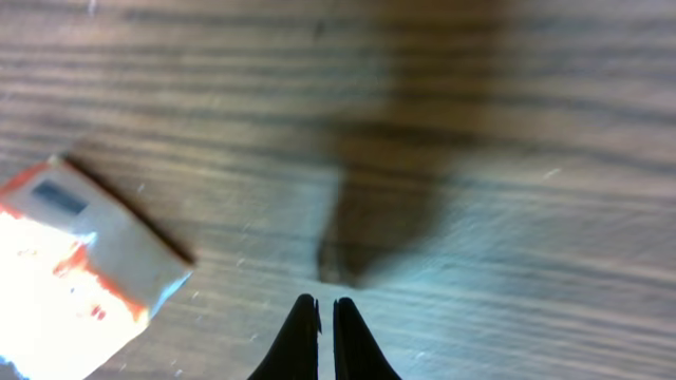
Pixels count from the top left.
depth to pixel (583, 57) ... 0.062m.
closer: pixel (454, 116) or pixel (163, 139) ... Pixel (454, 116).
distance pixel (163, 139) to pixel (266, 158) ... 0.030m.
